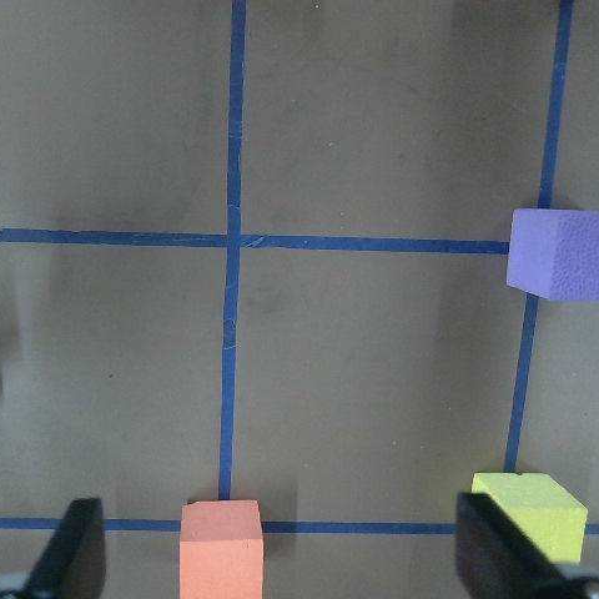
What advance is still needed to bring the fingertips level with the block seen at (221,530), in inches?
10.4 in
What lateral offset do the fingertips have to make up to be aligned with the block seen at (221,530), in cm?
left 2.2 cm
